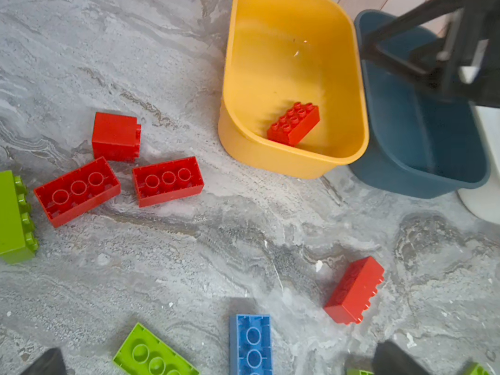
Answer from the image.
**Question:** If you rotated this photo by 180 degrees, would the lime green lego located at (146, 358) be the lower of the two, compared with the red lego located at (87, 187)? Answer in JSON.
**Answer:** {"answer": "no"}

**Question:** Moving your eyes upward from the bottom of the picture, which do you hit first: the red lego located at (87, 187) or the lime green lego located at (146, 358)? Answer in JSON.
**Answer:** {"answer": "the lime green lego"}

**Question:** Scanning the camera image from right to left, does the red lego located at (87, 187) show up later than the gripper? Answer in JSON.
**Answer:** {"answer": "yes"}

